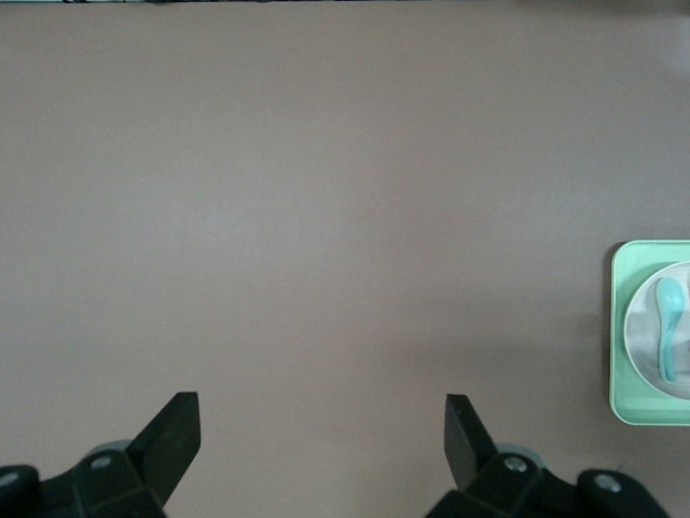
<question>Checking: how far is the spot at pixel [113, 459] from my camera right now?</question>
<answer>Approximately 107 millimeters.</answer>
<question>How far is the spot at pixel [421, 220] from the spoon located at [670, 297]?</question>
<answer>Approximately 370 millimeters.</answer>
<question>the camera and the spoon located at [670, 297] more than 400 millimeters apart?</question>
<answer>Yep.</answer>
